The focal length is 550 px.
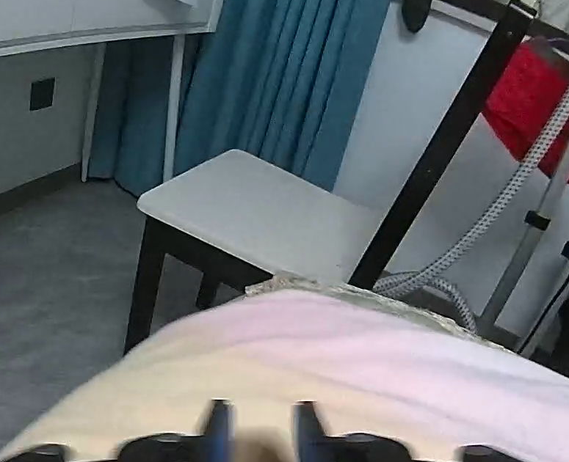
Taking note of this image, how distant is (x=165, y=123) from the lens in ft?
5.352

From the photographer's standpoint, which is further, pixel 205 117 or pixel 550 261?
pixel 205 117

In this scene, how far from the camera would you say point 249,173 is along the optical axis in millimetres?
1136

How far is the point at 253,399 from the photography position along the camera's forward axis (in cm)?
28.3

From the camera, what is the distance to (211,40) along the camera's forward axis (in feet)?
4.992

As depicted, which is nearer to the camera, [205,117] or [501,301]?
[501,301]

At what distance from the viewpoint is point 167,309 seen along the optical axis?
1316mm

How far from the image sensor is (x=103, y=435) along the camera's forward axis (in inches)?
10.10

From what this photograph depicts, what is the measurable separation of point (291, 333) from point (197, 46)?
1.381m

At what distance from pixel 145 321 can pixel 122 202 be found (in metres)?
0.762

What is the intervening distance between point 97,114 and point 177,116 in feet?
0.970

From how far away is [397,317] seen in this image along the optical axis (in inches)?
14.50

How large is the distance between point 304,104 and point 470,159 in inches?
18.85

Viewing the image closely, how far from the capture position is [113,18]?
1075 millimetres

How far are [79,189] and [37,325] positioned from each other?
0.684m

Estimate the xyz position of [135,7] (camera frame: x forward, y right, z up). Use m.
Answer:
(1.126, -0.327, 0.509)

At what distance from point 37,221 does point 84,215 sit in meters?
0.151

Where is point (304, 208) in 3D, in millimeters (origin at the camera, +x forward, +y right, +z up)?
(1068, 39, 44)

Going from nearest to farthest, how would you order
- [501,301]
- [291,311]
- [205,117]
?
1. [291,311]
2. [501,301]
3. [205,117]

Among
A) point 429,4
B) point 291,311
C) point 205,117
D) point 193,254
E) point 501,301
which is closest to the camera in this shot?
point 291,311

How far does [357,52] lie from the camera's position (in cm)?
141.6

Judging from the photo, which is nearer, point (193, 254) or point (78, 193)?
point (193, 254)

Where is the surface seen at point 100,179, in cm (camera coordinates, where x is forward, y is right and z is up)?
(181.5, -63.2, 18.7)
